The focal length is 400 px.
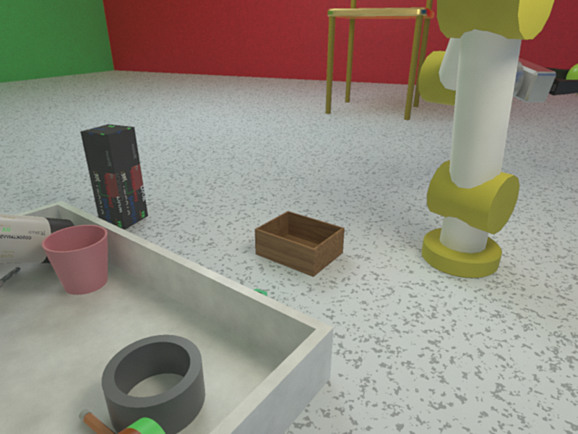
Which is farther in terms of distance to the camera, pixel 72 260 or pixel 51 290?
pixel 51 290

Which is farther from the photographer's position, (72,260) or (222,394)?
(72,260)

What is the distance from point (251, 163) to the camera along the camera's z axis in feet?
4.080

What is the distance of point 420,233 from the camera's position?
81.7 centimetres

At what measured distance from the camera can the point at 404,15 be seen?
1.696m

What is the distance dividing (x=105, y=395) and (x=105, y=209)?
50.9cm

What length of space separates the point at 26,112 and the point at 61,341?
189.1cm

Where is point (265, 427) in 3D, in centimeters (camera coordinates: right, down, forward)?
(-2.2, 19.4, 37.2)

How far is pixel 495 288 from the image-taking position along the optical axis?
64.3 cm

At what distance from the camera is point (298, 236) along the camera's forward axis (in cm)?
78.8

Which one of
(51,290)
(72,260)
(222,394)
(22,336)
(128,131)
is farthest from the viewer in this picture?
(128,131)

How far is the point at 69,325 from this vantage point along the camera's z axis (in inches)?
21.76

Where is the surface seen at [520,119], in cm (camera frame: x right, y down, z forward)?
(108.0, -45.3, 188.2)

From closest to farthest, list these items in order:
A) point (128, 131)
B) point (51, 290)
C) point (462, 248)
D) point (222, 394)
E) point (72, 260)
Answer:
point (222, 394) < point (72, 260) < point (51, 290) < point (462, 248) < point (128, 131)

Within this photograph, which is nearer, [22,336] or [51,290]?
[22,336]

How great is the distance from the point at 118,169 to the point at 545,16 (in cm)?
72.7

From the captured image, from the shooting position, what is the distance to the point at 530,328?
0.557 meters

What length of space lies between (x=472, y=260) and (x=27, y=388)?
63.6 cm

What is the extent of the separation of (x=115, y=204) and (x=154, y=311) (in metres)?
0.316

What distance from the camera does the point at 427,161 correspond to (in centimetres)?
126.7

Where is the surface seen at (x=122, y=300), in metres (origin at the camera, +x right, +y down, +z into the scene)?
(-0.249, 0.125, 0.604)

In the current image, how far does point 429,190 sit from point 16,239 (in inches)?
25.71

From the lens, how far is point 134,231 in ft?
2.677
